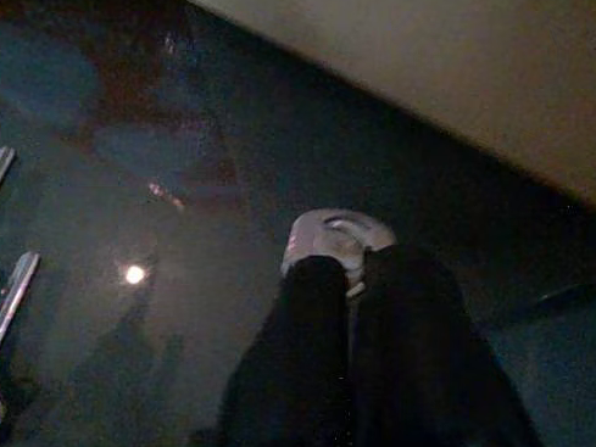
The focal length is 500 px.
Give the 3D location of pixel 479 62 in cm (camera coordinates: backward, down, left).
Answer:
(-11.3, -3.8, -4.3)

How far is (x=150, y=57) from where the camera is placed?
159mm

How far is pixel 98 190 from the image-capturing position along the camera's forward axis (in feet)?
0.488

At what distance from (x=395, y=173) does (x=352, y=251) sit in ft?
0.143

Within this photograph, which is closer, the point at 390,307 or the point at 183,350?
the point at 390,307

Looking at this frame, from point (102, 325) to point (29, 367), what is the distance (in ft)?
0.072

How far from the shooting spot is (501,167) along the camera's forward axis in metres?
0.147

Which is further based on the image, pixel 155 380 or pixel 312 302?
pixel 155 380

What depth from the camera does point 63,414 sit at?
13.0cm

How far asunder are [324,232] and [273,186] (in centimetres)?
3.9

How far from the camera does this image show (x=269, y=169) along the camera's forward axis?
0.150 meters

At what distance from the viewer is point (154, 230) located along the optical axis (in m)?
0.144

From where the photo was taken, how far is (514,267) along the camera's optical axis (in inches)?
5.52

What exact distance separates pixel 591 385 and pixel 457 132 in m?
0.080

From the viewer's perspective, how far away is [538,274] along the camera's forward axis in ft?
0.457

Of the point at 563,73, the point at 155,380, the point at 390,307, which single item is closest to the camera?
the point at 390,307

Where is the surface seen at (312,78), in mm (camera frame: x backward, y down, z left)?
(-159, -47, -5)

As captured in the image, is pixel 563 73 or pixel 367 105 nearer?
pixel 563 73

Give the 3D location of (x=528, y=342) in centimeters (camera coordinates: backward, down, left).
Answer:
(-13.4, 3.3, -6.4)

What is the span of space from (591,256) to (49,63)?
0.581ft

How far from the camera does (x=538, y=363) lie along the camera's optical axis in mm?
132

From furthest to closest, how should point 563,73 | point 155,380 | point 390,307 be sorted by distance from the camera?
point 155,380, point 563,73, point 390,307
